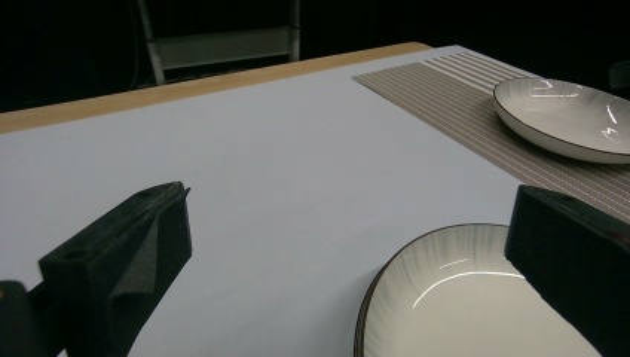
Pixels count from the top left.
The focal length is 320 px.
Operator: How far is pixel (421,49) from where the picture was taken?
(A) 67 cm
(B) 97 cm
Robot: A
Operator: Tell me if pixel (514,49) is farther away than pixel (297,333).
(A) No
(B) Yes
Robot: B
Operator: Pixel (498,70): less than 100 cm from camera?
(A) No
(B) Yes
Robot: B
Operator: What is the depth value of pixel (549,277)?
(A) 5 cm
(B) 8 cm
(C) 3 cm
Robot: B
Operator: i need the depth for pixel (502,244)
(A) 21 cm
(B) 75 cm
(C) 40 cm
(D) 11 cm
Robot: A
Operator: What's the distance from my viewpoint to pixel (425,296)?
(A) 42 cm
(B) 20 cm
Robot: B
